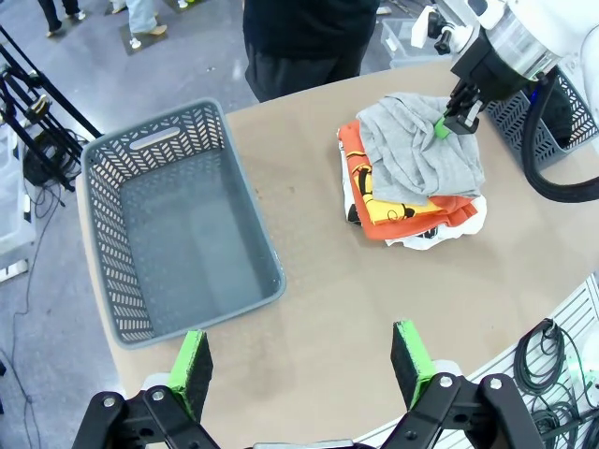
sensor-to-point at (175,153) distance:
54 cm
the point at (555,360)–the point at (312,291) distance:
67 cm
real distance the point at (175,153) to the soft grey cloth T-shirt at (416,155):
38 cm
